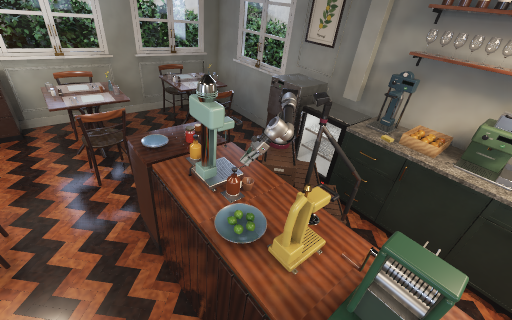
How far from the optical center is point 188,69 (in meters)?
4.60

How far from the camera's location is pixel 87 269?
73.94 inches

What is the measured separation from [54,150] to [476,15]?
14.983 ft

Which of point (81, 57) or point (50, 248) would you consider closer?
point (50, 248)

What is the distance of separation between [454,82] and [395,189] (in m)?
1.08

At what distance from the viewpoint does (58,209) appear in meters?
2.33

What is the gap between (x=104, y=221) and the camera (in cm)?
227.3

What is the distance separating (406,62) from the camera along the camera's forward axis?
96.46 inches

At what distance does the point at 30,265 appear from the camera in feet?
6.09

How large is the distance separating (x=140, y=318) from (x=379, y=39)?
3.19 metres

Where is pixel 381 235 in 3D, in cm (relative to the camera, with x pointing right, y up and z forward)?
(126.7, -76.2, 250.3)

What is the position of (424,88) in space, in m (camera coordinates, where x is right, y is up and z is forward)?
(1.627, 0.691, 2.395)

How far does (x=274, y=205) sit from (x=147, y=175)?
0.88 metres

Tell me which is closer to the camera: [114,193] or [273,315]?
[273,315]

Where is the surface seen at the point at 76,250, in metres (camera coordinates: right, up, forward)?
(-1.447, -0.730, 2.000)

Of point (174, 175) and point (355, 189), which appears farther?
point (355, 189)

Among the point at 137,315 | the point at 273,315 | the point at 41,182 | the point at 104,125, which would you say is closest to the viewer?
the point at 273,315

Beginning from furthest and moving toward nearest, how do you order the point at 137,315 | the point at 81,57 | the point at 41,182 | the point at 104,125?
the point at 104,125, the point at 81,57, the point at 41,182, the point at 137,315

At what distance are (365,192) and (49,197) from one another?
3140 millimetres

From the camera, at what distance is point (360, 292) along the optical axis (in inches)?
32.88

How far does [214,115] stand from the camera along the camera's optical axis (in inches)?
46.94

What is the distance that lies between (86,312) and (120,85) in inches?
133.82

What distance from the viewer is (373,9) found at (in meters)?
2.45
